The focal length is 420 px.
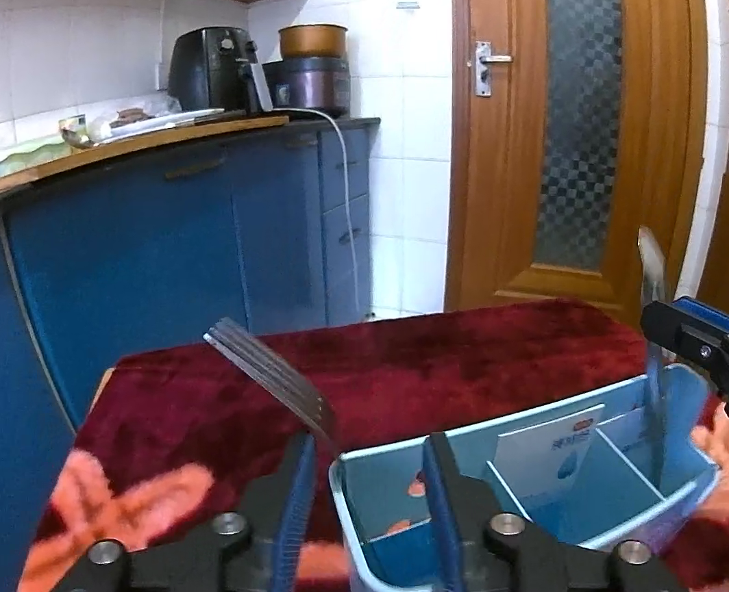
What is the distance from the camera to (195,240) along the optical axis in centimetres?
71.9

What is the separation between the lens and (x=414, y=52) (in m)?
1.25

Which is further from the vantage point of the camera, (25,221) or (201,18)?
(201,18)

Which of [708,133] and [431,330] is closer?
[431,330]

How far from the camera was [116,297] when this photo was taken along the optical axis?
1.850ft

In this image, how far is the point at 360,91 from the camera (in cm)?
136.9

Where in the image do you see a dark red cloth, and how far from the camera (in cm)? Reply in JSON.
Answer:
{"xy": [450, 357], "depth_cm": 37.6}

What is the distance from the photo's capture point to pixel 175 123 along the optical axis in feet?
2.45

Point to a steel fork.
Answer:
[279, 385]

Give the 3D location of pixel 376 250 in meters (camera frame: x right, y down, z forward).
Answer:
(0.045, -0.171, 1.601)

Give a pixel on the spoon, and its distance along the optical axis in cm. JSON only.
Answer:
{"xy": [653, 385], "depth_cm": 17.1}

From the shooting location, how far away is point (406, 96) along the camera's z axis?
1.33m

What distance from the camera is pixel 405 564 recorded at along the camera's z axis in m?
0.17

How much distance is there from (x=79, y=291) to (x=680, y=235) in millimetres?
1603

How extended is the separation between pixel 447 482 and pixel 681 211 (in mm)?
1481

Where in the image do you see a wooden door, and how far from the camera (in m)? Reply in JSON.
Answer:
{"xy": [575, 92], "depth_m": 1.081}

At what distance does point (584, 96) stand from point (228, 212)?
3.554ft

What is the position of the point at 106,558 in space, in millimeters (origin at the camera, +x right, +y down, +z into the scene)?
(-49, 48, 57)

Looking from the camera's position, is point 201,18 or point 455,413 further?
point 201,18

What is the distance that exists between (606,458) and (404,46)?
1.43 m

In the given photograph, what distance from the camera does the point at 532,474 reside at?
0.17 metres
